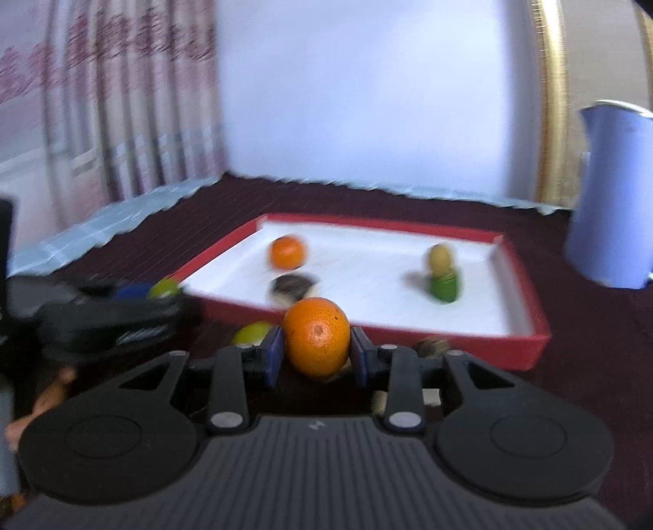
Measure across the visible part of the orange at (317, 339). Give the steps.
Actual span ≈ 3.7 cm
Edge pixels: (311, 298), (323, 377)
Apparent span = √((323 − 311)² + (377 − 298)²) = 80 px
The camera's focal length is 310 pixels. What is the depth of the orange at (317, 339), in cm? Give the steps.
Distance = focal length × actual span ÷ apparent span = 310 × 3.7 ÷ 80 = 14.3 cm
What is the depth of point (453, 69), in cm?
68.8
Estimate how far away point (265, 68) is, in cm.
100.4
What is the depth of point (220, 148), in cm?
127.2
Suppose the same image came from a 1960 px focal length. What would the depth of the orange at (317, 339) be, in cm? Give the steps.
Distance = focal length × actual span ÷ apparent span = 1960 × 3.7 ÷ 80 = 90.7 cm
